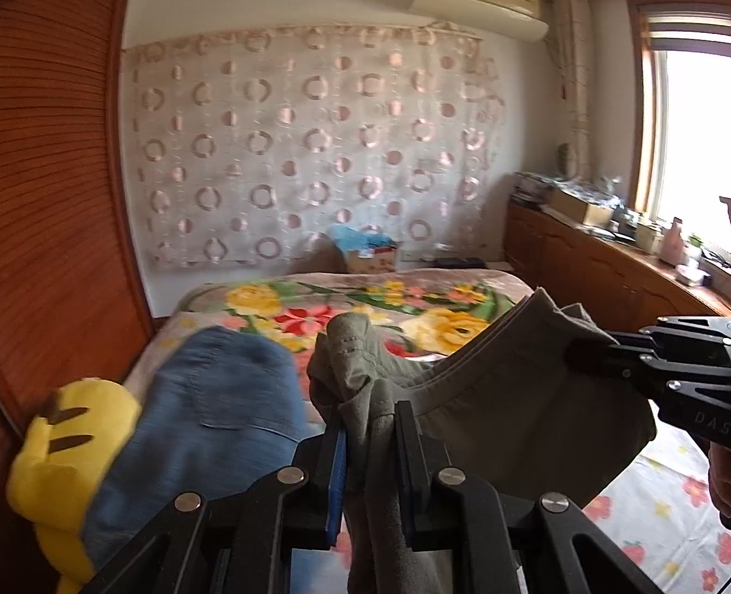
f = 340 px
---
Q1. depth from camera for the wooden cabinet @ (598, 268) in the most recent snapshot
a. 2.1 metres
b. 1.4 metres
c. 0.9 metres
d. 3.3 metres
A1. b

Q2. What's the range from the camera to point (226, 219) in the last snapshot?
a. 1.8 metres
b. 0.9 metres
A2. a

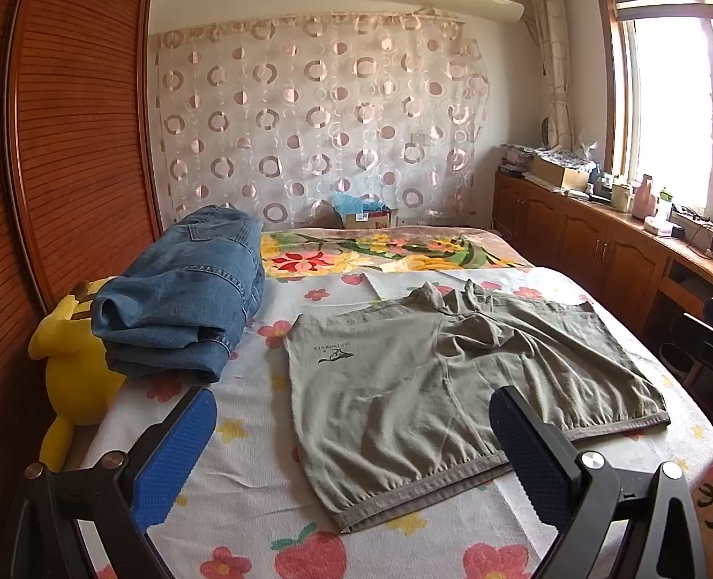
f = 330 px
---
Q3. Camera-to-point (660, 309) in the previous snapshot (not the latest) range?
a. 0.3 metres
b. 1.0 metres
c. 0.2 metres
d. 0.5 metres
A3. b

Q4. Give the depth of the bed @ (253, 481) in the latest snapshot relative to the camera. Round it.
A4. 0.2 metres

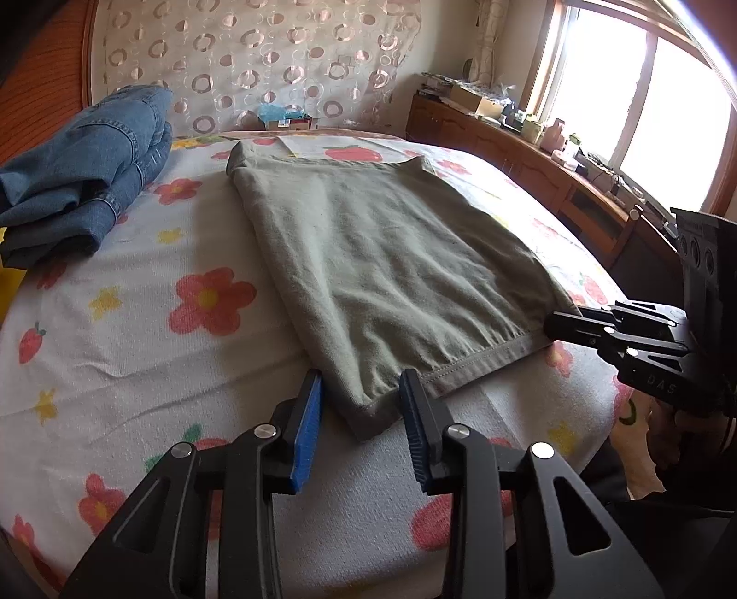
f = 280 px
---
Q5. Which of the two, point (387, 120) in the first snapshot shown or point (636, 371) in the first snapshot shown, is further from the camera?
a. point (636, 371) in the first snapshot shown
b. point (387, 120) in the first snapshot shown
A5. b

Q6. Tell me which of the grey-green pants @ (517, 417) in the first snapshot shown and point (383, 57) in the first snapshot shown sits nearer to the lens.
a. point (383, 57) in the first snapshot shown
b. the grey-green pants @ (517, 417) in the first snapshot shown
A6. b

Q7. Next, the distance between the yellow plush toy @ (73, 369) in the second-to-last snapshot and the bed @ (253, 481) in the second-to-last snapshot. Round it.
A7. 0.4 metres

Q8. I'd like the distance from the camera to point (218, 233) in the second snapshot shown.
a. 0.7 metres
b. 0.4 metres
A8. b

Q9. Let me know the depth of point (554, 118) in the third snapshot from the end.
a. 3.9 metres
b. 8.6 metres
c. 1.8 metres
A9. c

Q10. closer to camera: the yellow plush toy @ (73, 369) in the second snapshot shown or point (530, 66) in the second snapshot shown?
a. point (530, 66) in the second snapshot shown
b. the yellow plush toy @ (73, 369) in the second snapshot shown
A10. b

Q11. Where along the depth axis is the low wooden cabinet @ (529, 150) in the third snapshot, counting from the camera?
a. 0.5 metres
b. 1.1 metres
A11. b

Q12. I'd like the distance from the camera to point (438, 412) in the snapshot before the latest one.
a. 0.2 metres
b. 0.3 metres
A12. b

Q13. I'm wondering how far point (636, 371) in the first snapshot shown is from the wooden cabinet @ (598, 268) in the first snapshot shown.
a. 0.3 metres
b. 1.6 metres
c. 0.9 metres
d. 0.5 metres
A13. b

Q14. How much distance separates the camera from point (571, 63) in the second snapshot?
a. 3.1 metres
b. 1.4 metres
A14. b

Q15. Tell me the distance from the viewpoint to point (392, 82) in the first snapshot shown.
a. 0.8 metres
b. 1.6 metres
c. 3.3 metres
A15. b

